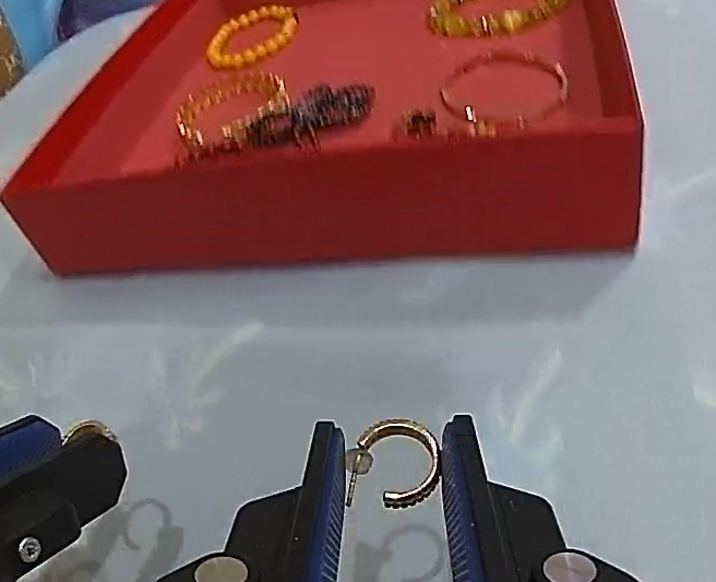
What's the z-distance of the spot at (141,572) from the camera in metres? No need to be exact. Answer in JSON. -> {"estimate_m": 0.18}
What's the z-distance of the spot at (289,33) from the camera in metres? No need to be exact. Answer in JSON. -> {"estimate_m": 0.38}
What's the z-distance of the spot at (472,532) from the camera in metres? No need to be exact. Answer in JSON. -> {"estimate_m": 0.09}
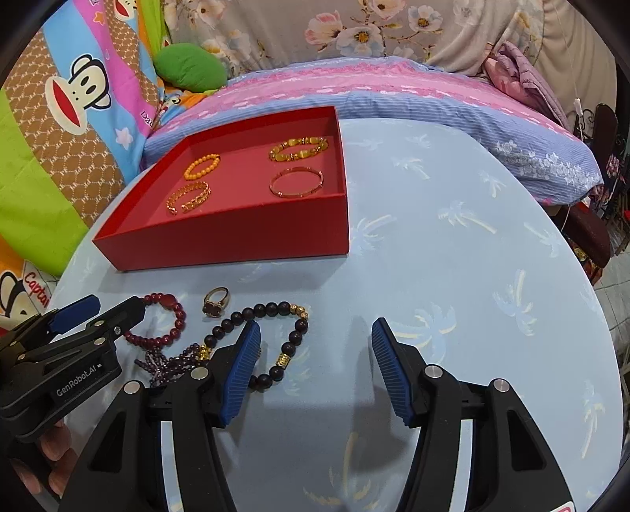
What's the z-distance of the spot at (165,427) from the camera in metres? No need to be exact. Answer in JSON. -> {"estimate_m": 0.11}
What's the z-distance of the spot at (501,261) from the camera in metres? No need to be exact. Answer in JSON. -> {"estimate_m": 0.15}
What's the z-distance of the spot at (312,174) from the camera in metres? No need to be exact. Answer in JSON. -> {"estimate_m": 0.25}
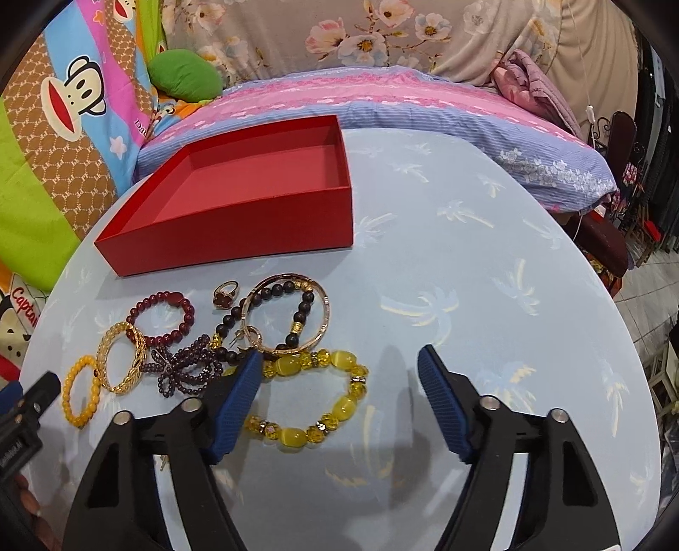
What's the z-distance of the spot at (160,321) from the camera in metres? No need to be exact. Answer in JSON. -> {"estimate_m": 0.17}
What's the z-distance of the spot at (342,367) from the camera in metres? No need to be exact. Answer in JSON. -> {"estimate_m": 0.14}
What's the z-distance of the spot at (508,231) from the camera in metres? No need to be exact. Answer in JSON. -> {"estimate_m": 0.20}
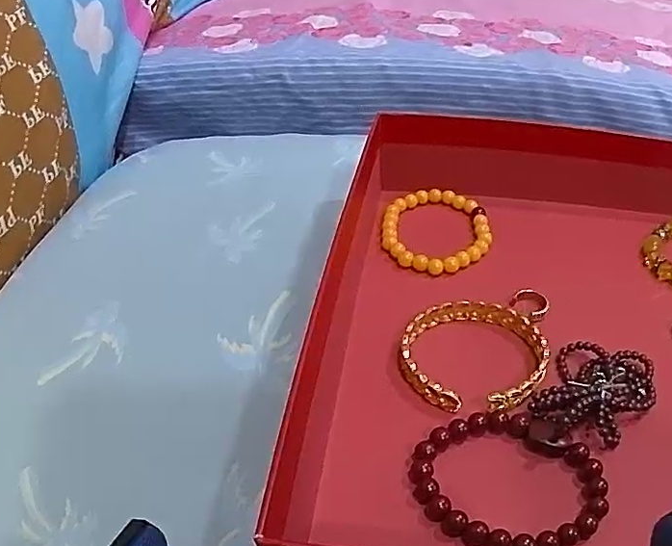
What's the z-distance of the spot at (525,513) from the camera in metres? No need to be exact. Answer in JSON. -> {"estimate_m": 0.18}
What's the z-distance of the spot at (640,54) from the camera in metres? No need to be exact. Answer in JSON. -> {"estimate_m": 0.45}
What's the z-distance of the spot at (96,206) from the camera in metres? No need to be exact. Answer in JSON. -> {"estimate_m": 0.36}
